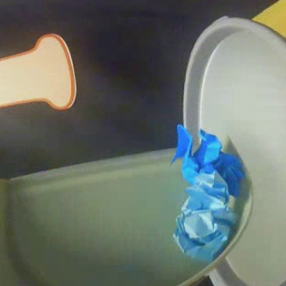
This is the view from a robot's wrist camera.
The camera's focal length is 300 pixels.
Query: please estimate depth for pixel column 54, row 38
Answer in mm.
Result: 516 millimeters
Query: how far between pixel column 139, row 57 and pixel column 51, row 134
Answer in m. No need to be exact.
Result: 0.23 meters
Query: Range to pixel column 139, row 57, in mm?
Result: 533 millimeters
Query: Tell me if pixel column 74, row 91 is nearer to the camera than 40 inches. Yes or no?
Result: Yes
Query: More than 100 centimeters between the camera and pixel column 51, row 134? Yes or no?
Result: No
